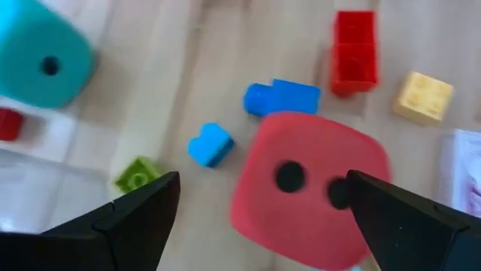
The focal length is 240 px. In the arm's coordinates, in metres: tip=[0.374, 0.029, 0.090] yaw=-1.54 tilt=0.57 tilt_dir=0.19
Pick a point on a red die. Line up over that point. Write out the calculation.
Red die: at (307, 187)
Where the gripper would land: (265, 182)
Error right in the picture ≈ 0.023 m
Error up in the picture ≈ -0.003 m
Picture right, in the arm's axes = (cos(yaw), sin(yaw)) = (cos(-1.54), sin(-1.54)) = (0.031, -1.000)
Picture up, in the arm's axes = (-sin(yaw), cos(yaw)) = (1.000, 0.031)
Move = error right × picture right + error up × picture up = 0.023 × (0.031, -1.000) + (-0.003) × (1.000, 0.031) = (-0.002, -0.023) m
Target = tip + move = (0.374, 0.029) + (-0.002, -0.023) = (0.372, 0.006) m
Distance to move = √((-0.002)² + (-0.023)²) = 0.023 m
Already lined up (within 0.02 m)? 0.023 ≥ 0.02, so no
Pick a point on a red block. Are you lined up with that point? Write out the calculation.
Red block: at (355, 51)
Where the gripper would land: (265, 182)
Error right in the picture ≈ 0.072 m
Error up in the picture ≈ 0.101 m
Picture right, in the arm's axes = (cos(yaw), sin(yaw)) = (cos(-1.54), sin(-1.54)) = (0.031, -1.000)
Picture up, in the arm's axes = (-sin(yaw), cos(yaw)) = (1.000, 0.031)
Move = error right × picture right + error up × picture up = 0.072 × (0.031, -1.000) + 0.101 × (1.000, 0.031) = (0.103, -0.069) m
Target = tip + move = (0.374, 0.029) + (0.103, -0.069) = (0.477, -0.040) m
Distance to move = √(0.103² + (-0.069)²) = 0.124 m
Lined up (within 0.02 m)? 0.124 ≥ 0.02, so no
